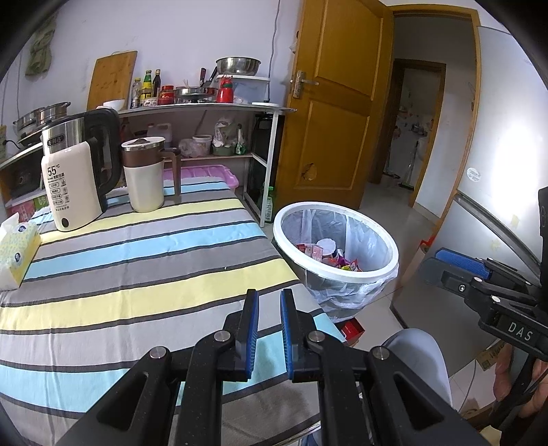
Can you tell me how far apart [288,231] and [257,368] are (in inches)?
12.39

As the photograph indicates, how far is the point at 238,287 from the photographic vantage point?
24.7 centimetres

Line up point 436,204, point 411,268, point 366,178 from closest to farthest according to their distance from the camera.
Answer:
point 411,268 < point 366,178 < point 436,204

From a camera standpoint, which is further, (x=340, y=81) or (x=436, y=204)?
(x=436, y=204)

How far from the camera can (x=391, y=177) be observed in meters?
2.83

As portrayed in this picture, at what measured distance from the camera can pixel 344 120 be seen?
3.951ft

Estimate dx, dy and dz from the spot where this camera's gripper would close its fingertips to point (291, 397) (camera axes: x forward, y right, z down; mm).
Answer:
(14, 18, 101)

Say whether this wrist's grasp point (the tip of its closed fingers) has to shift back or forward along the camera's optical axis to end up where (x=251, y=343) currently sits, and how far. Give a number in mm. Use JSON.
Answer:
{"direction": "back", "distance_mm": 53}

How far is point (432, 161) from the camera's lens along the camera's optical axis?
181.0 centimetres

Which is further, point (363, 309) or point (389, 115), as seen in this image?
point (389, 115)

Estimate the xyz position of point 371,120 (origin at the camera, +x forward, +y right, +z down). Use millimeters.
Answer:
(1260, 741, -887)

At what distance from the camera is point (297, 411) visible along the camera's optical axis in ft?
0.44

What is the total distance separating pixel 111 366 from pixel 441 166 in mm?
2793

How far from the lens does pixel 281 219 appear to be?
0.38 metres

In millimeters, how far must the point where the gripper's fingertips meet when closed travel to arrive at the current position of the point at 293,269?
197

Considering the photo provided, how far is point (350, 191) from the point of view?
159.2cm

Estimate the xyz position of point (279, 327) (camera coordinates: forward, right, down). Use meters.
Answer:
(0.208, 0.008, 0.092)

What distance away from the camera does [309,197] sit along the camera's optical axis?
1.47m

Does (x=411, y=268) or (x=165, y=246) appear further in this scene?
(x=411, y=268)

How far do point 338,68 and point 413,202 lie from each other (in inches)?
77.19

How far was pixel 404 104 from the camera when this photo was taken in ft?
7.38

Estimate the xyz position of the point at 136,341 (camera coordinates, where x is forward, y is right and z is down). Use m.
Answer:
(0.161, -0.134, 0.101)

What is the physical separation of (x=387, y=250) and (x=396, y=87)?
3.07 meters

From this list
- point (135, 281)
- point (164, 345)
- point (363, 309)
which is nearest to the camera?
point (164, 345)

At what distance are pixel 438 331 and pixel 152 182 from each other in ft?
3.63

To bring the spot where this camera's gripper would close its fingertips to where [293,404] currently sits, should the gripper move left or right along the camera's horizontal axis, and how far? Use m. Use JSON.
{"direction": "right", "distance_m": 0.019}

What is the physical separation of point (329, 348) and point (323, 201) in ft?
5.09
